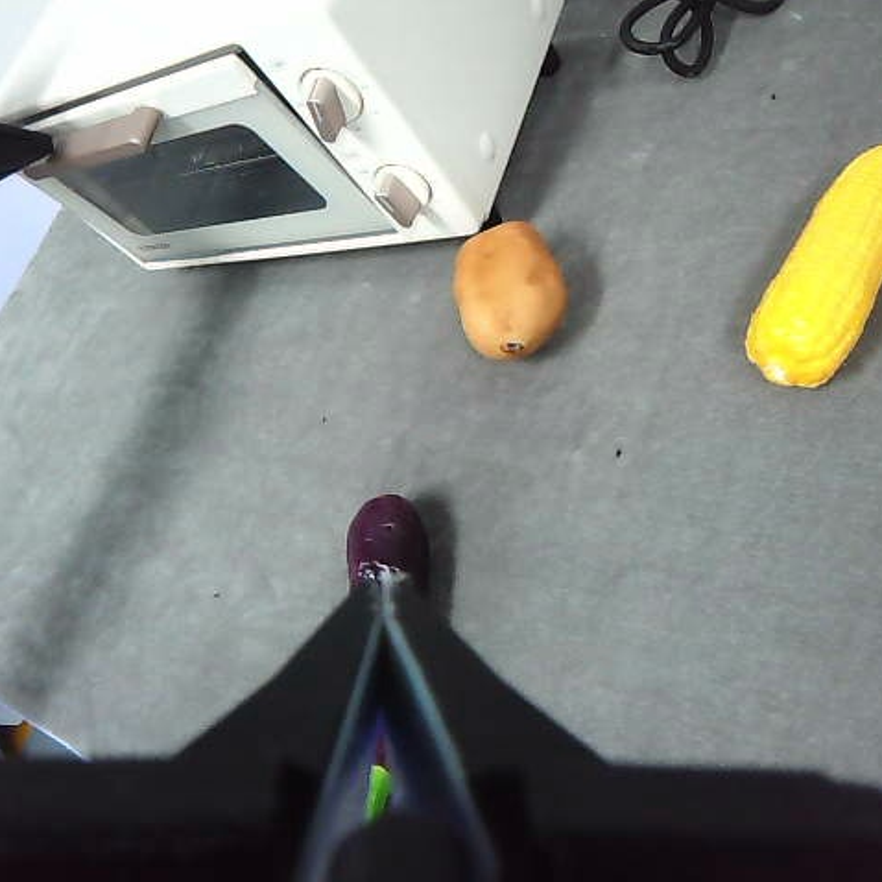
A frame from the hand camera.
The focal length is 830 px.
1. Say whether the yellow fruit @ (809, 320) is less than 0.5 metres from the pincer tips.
yes
